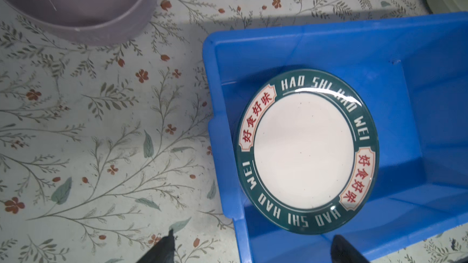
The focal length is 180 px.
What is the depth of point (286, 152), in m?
0.24
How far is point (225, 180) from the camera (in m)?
0.17
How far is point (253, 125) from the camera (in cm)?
22.9
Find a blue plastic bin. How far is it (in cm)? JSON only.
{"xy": [412, 64], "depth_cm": 31.2}
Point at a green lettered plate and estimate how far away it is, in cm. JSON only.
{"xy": [308, 147], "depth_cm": 25.1}
